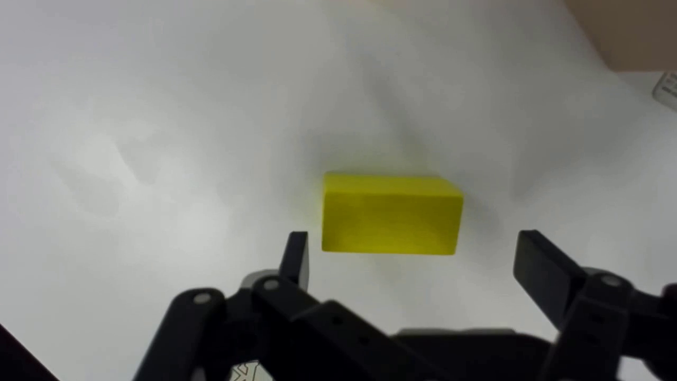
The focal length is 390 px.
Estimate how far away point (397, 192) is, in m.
0.164
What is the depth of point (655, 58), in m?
0.153
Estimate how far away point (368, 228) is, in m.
0.165
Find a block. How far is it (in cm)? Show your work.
Location: (390, 221)
Edges: (322, 212), (460, 217)
Apparent span = √((460 − 322)² + (217 − 212)²) = 138 px
Physical span ≈ 5.9 cm
Depth = focal length × physical span ÷ apparent span = 390 × 5.9 ÷ 138 = 16.7 cm
